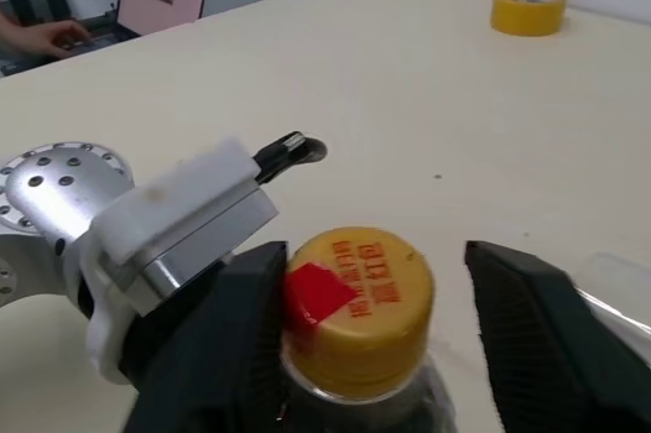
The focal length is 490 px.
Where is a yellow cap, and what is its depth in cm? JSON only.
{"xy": [364, 345], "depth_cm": 8.2}
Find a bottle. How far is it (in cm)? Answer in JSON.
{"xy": [366, 432], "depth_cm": 10.3}
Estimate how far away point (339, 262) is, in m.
0.10
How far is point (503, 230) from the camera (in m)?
0.32
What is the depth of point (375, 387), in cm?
9.1
